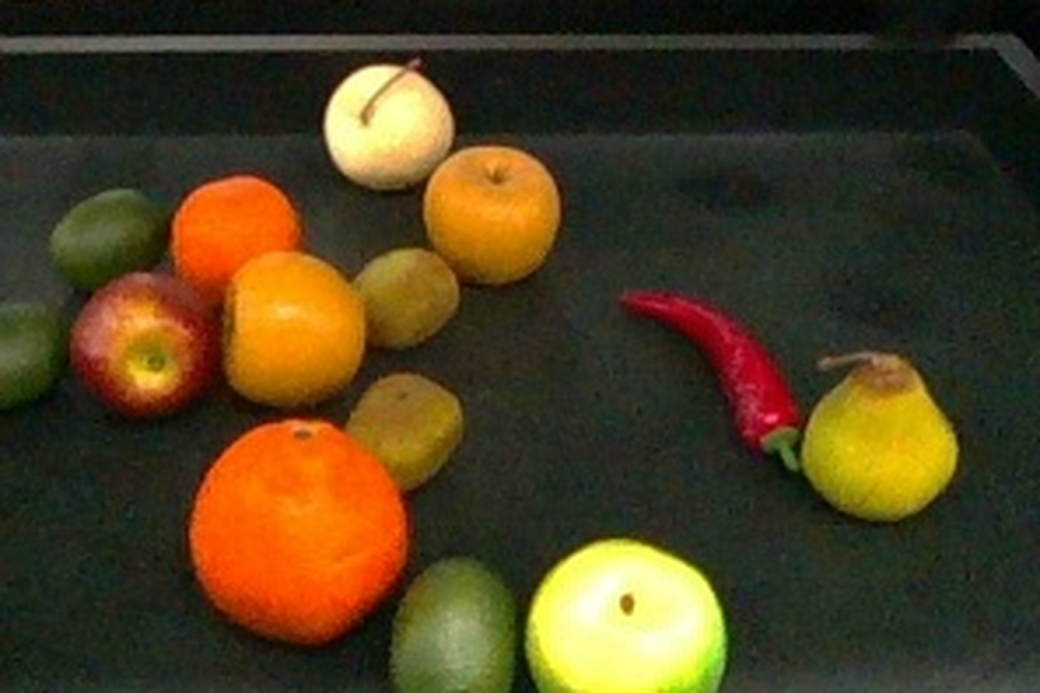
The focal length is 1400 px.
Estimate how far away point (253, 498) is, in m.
0.607
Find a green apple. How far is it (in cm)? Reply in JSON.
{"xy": [628, 638], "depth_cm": 56.2}
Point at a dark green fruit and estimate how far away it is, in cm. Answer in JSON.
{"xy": [456, 645], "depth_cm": 57.4}
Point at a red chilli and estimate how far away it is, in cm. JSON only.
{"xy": [761, 393], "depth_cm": 75.1}
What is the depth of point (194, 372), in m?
0.752
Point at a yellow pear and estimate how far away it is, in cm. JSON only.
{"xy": [880, 439], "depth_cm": 67.8}
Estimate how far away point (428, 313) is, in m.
0.823
